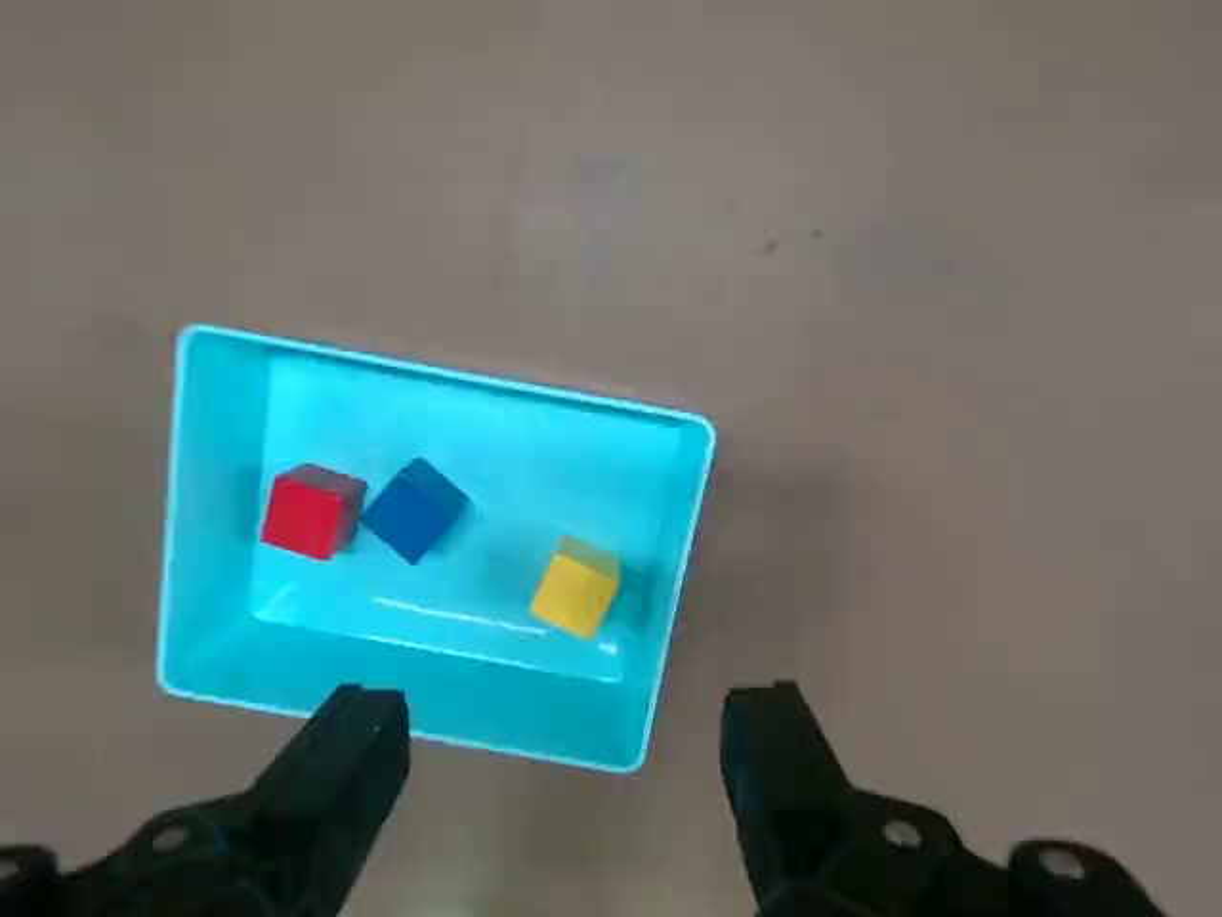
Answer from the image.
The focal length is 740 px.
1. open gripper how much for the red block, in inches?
Roughly 2.3 in.
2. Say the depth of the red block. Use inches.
Its depth is about 19.5 in.
